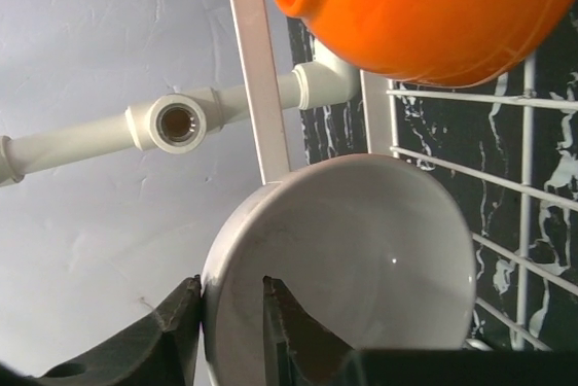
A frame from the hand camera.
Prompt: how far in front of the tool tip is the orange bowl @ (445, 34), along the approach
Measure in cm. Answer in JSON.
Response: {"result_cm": 2.9}

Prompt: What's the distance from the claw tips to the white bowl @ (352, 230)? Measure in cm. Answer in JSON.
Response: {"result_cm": 5.9}

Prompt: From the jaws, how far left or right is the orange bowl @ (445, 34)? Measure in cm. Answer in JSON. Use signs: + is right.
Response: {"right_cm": 5.7}

